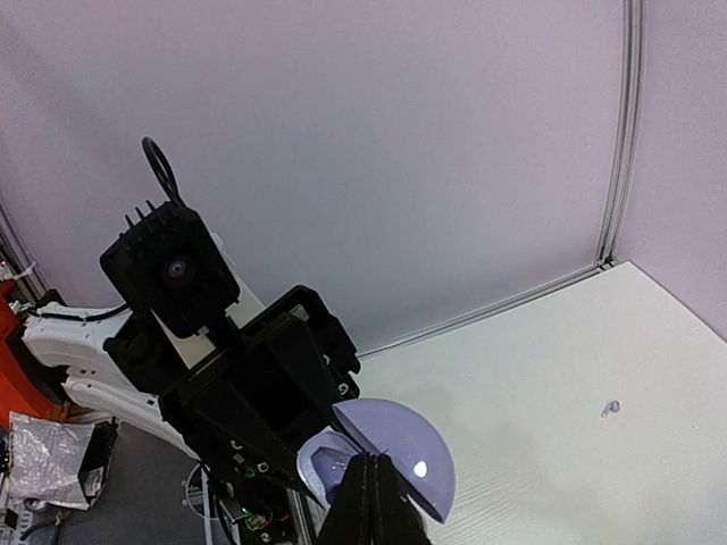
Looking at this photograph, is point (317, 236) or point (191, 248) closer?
point (191, 248)

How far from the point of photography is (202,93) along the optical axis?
0.391 metres

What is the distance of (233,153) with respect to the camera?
443 millimetres

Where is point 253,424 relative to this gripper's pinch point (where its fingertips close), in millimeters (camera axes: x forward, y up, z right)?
(50, -8, -46)

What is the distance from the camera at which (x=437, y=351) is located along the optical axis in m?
0.597

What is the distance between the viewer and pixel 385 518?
6.6 cm

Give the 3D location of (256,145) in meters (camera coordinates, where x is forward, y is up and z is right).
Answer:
(0.446, 0.154, -0.133)

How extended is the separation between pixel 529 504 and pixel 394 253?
1.324ft

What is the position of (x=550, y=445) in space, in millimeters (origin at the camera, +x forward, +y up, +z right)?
(428, -226, 240)

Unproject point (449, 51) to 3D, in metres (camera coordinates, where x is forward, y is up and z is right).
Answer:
(0.444, 0.288, 0.110)

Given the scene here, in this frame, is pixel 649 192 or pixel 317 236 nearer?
pixel 317 236

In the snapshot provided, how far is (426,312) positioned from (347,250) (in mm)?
207

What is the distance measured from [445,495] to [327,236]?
18.56 inches

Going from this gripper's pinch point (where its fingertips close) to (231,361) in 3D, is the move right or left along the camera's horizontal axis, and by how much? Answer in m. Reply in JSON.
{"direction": "left", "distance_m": 0.063}

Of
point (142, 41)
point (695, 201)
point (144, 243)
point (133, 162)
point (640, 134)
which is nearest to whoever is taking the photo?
point (144, 243)

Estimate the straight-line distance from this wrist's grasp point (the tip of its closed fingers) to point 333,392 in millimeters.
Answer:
58

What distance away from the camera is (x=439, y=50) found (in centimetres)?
44.0

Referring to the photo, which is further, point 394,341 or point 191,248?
point 394,341

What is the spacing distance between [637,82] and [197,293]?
0.755 m

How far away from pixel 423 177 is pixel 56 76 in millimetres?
508

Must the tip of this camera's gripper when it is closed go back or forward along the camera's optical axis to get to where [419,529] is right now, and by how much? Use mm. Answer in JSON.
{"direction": "back", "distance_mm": 31}

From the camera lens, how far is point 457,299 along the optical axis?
68.9cm

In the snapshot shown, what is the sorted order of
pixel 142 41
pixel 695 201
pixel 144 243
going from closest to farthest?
pixel 144 243 → pixel 142 41 → pixel 695 201

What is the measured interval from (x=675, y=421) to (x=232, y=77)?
0.736 m

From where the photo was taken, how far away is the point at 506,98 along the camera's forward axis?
50.2 cm

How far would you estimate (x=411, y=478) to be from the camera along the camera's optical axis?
0.078 meters

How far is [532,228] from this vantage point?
65.4 cm
